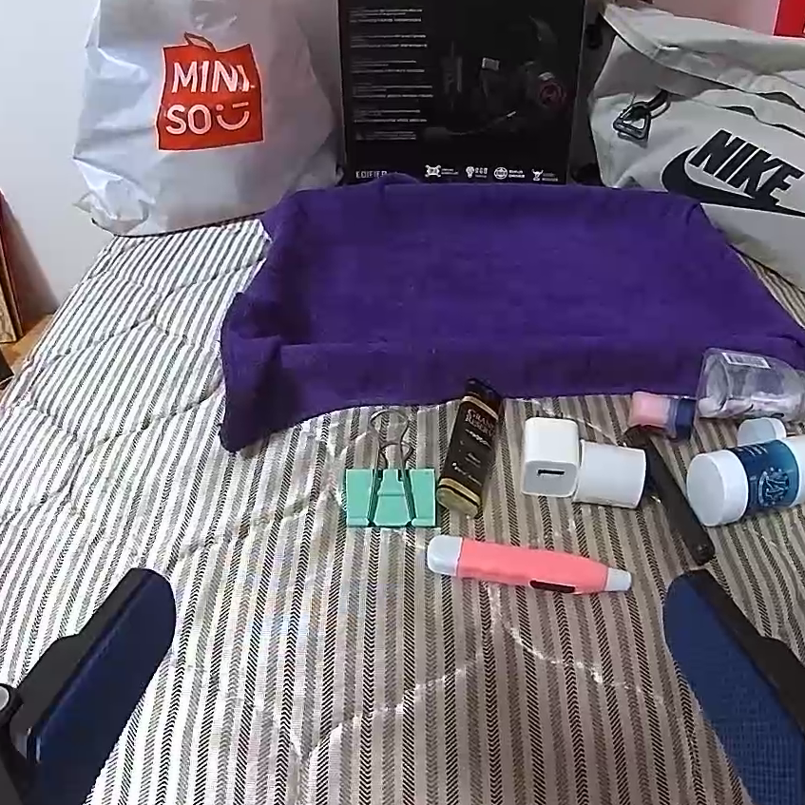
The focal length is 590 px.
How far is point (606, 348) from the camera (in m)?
0.30
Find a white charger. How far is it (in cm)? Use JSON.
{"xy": [581, 471], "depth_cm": 25.9}
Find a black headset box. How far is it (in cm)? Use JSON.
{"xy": [457, 69], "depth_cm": 43.8}
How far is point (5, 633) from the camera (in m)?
0.21
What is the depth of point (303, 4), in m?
0.42
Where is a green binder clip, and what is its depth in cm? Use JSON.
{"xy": [391, 494], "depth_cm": 26.4}
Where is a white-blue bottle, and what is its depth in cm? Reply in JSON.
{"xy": [758, 476], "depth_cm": 23.9}
